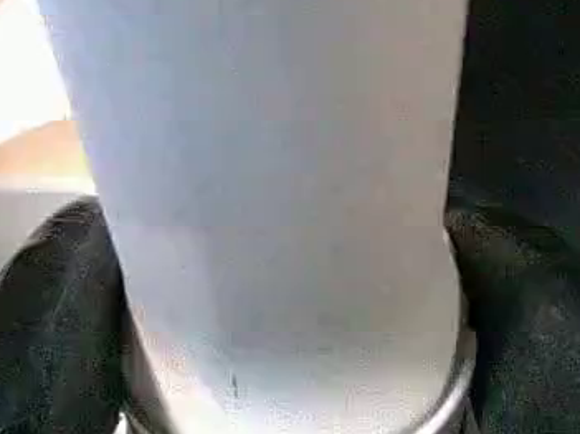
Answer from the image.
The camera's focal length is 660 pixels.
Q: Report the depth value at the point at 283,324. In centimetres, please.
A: ~6.8 centimetres.
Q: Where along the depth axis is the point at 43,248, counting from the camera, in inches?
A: ~2.9 inches.
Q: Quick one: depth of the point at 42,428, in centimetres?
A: ~6.0 centimetres.
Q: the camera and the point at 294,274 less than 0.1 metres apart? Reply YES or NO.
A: YES.
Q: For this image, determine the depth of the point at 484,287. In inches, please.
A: ~3.3 inches.
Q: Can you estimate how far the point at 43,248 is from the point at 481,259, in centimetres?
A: ~5.3 centimetres.
